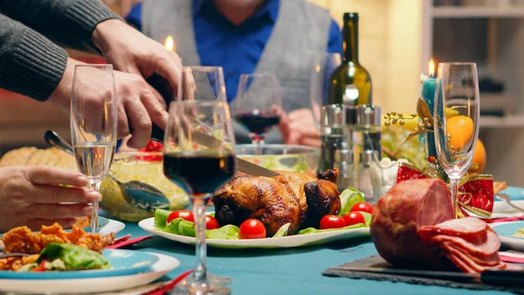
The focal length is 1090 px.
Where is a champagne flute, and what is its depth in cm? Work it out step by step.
Pixel: (94, 124)
Opposite edges: (93, 65), (94, 231)
Span in the image = √((94 − 93)² + (231 − 65)²) = 166 px
Physical span ≈ 21.8 cm
Depth = focal length × physical span / span in the image = 1090 × 21.8 / 166 = 143.1 cm
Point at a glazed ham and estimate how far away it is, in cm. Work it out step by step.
Pixel: (431, 230)
Opposite edges: (375, 207), (519, 267)
Span in the image = √((519 − 375)² + (267 − 207)²) = 156 px
Physical span ≈ 18.5 cm
Depth = focal length × physical span / span in the image = 1090 × 18.5 / 156 = 129.3 cm
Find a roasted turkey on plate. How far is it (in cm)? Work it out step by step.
Pixel: (278, 200)
Opposite edges: (214, 204), (339, 194)
Span in the image = √((339 − 214)² + (204 − 194)²) = 125 px
Physical span ≈ 17.5 cm
Depth = focal length × physical span / span in the image = 1090 × 17.5 / 125 = 152.6 cm
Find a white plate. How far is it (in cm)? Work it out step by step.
Pixel: (262, 242)
Opposite edges: (138, 224), (368, 235)
Span in the image = √((368 − 138)² + (235 − 224)²) = 230 px
Physical span ≈ 30.6 cm
Depth = focal length × physical span / span in the image = 1090 × 30.6 / 230 = 145.0 cm
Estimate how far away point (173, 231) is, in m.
1.506
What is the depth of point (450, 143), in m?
1.449
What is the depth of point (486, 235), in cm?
133.0
